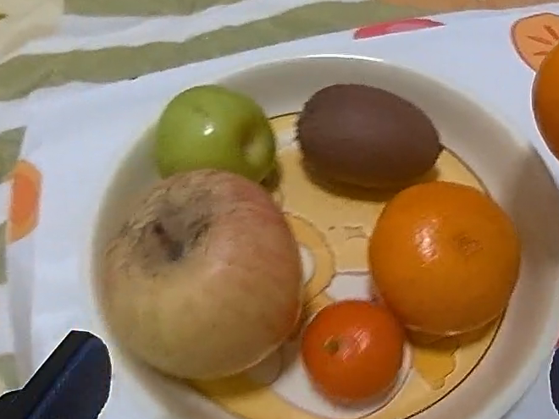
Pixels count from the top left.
Q: Scanning the photo bottom row first and moving up, which gets encountered earlier, the green apple at [214, 131] or the small mandarin at [351, 351]?
A: the small mandarin
Q: If something is placed just left of the big apple at [201, 276] in the picture, is it on the side of the big apple at [201, 276] that faces the small mandarin at [351, 351]?
A: no
Q: If a detector's box slid from the big apple at [201, 276] onto the kiwi at [368, 136] by mistake, did it slide right or left?
A: right
Q: If x increases rightward in the image, is the image x of the green apple at [214, 131] minus the image x of the kiwi at [368, 136] positive or negative?
A: negative
